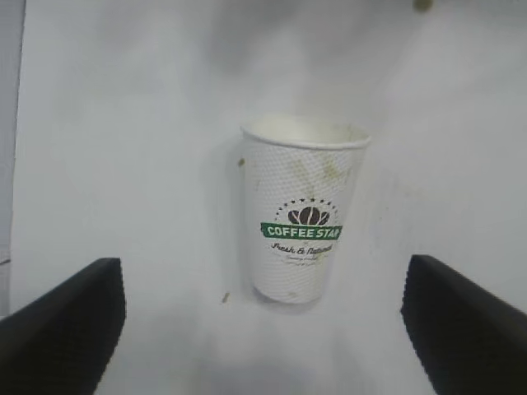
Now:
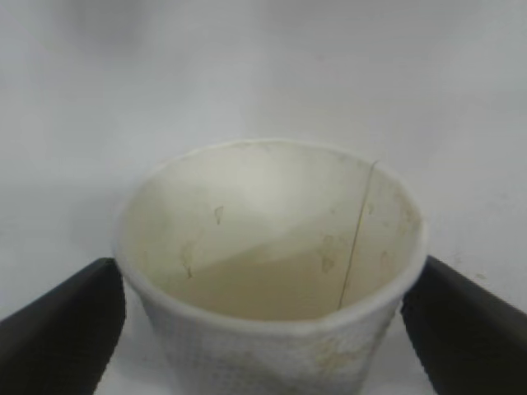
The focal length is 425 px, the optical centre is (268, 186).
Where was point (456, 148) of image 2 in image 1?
[393, 125]
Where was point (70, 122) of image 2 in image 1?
[199, 106]
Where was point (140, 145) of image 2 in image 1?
[233, 119]
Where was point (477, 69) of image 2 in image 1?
[400, 86]
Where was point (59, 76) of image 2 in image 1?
[199, 82]
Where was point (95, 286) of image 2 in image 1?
on the gripper
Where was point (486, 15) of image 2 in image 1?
[403, 62]
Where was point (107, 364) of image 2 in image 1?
on the gripper
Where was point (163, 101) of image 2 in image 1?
[250, 97]
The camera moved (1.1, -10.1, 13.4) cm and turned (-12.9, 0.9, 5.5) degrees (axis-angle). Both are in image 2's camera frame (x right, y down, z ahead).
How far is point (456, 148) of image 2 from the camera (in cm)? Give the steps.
In image 1: (393, 125)
Lens distortion: small
Without the rotation = (393, 125) rotated by (12.9, -0.9, -5.5) degrees = (382, 10)
Shift in y = 10 − 148 = -138 px
Pixels from centre = 10 − 186 = -176 px
Depth = (focal length × move down − pixels from centre × move ahead) / shift = (425 × (-10.1) − (-176) × 13.4) / (-138) = (-4292.5 − (-2358.4)) / (-138) = -1934.1 / (-138) = 14.0 cm
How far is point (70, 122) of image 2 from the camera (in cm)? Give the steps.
In image 1: (199, 106)
Lens distortion: small
Without the rotation = (199, 106) rotated by (12.9, -0.9, -5.5) degrees = (174, 9)
Shift in y = 9 − 122 = -113 px
Pixels from centre = 9 − 186 = -177 px
Depth = (focal length × move down − pixels from centre × move ahead) / shift = (425 × (-10.1) − (-177) × 13.4) / (-113) = (-4292.5 − (-2371.8)) / (-113) = -1920.7 / (-113) = 17.0 cm
